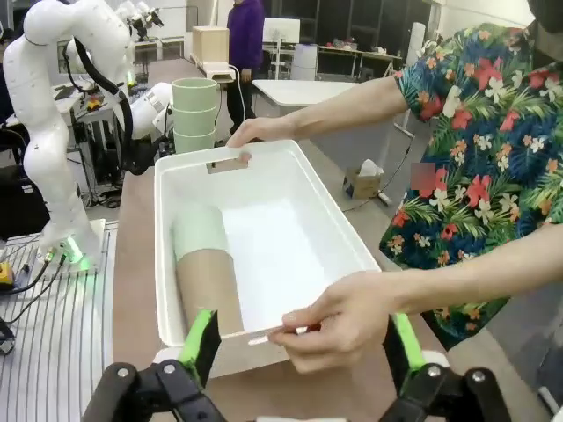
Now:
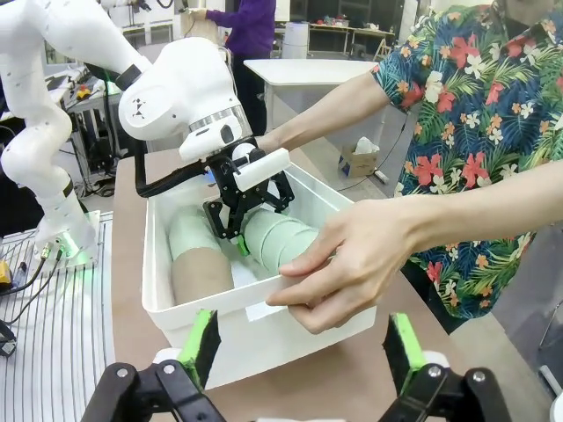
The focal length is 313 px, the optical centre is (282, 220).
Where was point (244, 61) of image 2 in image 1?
[253, 81]
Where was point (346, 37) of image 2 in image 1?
[354, 60]
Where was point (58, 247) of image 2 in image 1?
[62, 252]
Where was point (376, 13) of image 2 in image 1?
[385, 37]
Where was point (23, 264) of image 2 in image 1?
[26, 266]
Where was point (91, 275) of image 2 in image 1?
[93, 281]
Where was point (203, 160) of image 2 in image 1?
moved
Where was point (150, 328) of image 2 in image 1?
[150, 333]
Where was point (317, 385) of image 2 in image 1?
[312, 395]
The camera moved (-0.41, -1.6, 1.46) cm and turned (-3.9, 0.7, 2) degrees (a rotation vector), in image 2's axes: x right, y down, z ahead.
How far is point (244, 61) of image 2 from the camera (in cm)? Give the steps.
In image 1: (253, 81)
Lens distortion: too large to triangulate
Depth by eye ≈ 201.7 cm
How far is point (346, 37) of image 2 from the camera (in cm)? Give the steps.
In image 1: (354, 60)
Lens distortion: too large to triangulate
Depth by eye ≈ 569.1 cm
